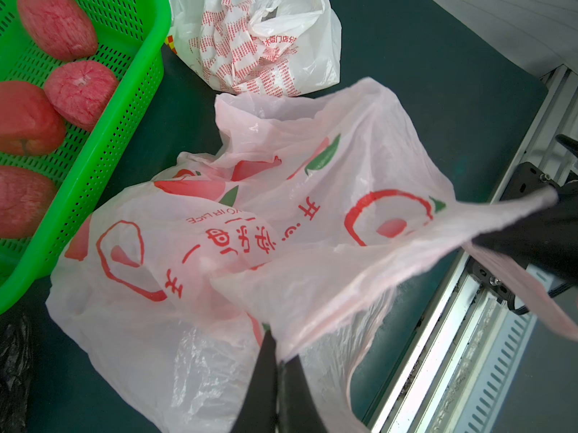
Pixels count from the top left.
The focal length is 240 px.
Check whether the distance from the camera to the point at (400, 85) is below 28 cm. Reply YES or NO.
NO.
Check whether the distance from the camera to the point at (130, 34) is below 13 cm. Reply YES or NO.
NO.
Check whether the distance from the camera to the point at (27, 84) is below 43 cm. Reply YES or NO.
YES.
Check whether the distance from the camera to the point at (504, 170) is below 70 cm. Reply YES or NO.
YES.
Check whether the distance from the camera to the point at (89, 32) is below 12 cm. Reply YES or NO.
NO.
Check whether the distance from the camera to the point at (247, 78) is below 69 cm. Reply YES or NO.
YES.
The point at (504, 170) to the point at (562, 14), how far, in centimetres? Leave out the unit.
25.3
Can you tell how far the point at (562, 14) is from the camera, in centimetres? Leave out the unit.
39.8
